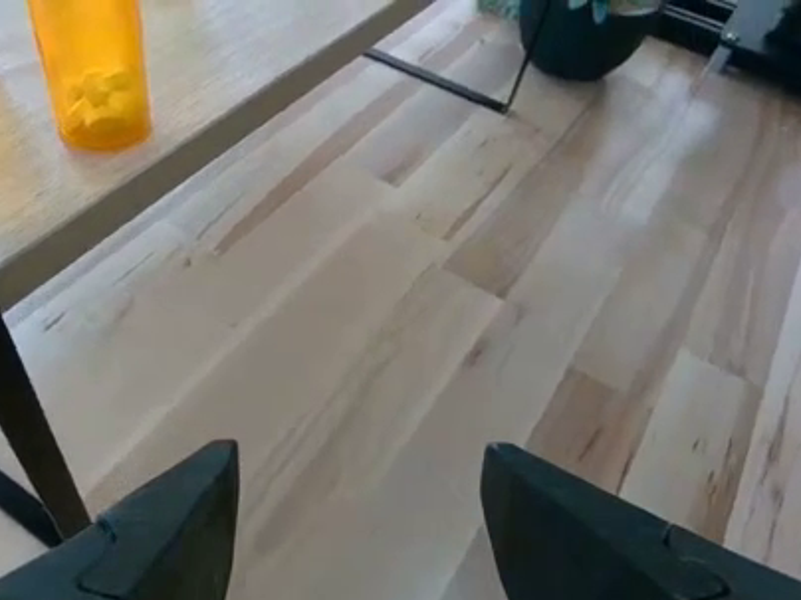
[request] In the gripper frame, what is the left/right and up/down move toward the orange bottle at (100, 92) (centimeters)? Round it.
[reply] 6 centimetres to the left and 6 centimetres up
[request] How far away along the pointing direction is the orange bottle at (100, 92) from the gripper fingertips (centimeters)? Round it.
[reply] 6 centimetres
